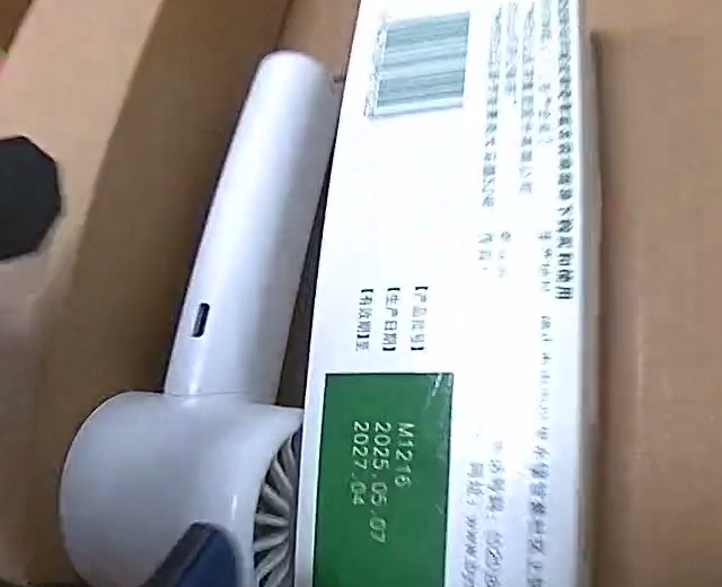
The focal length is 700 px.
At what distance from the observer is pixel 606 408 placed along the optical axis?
5.94 inches

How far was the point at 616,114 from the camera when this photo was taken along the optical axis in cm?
17.4

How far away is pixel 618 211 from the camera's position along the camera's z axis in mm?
165

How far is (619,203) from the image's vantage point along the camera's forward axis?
0.166 metres

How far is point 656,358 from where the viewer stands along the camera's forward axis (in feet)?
0.490

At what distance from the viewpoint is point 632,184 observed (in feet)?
0.545

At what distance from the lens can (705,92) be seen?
6.51 inches

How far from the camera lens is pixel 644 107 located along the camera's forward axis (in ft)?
0.562
